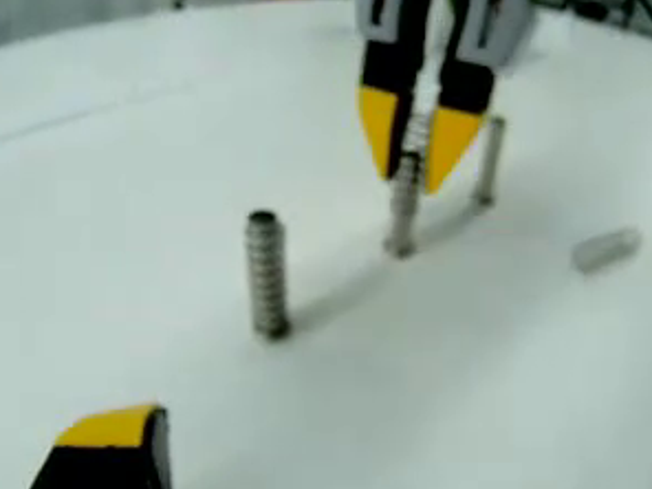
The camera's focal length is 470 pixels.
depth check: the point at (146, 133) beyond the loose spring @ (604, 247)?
Yep

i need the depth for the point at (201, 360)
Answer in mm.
187 millimeters

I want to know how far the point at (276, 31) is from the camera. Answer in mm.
758 millimeters

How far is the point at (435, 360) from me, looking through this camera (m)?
0.19 meters

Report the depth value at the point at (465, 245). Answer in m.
0.26 meters

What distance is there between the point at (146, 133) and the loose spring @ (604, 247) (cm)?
36 centimeters

